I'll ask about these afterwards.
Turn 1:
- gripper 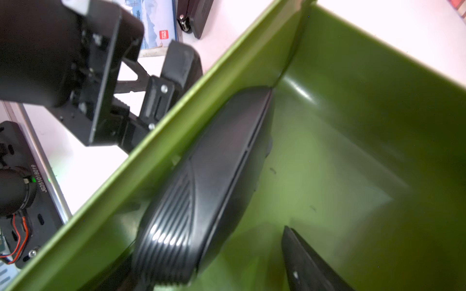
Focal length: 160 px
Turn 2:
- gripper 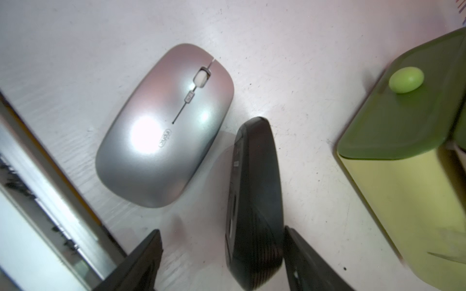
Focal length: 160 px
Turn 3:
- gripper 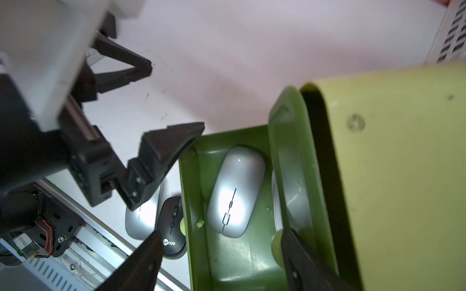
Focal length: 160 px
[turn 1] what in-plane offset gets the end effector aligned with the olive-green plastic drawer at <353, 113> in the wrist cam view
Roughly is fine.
right 91 mm and up 55 mm

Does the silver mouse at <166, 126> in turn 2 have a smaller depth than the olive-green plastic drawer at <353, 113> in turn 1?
yep

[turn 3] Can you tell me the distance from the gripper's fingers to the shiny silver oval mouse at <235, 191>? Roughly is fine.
122 mm

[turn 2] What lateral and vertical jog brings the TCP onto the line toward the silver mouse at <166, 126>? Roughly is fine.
left 36 mm and up 54 mm

